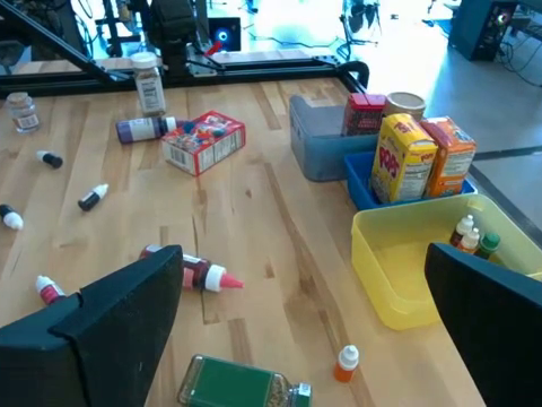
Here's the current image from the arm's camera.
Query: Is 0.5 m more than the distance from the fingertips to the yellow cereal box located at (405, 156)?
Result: yes
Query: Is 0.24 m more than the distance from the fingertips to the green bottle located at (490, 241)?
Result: no
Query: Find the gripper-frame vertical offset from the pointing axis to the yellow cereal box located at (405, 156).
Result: down: 0.047 m
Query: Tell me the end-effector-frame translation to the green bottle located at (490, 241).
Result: right: 0.226 m, then down: 0.129 m, then forward: 0.269 m
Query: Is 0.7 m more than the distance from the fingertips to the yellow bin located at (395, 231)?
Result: yes
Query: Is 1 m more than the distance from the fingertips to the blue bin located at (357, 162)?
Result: yes
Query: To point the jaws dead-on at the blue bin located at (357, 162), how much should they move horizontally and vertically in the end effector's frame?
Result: right: 0.102 m, then down: 0.077 m
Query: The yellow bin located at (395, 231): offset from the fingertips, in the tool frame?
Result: right: 0.135 m, then down: 0.139 m, then forward: 0.317 m
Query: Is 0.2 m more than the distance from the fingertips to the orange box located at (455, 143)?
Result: no
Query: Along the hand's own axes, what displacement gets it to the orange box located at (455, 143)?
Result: right: 0.198 m, then down: 0.031 m, then forward: 0.332 m
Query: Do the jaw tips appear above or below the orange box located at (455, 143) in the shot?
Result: below
